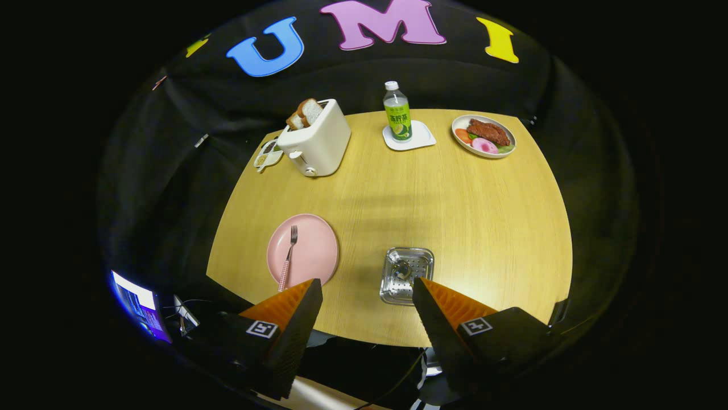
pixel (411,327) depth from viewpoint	0.283 meters
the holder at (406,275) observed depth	0.321 meters
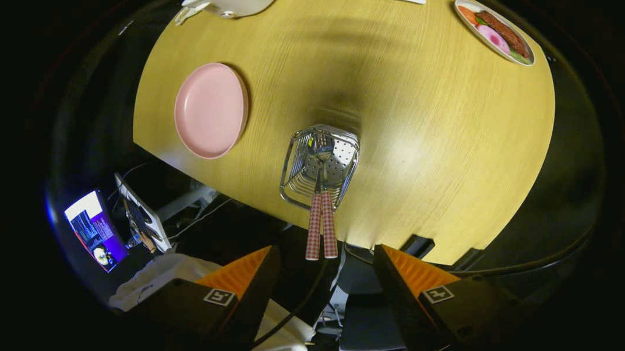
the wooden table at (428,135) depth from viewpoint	0.244 meters
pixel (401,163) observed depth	0.272 meters
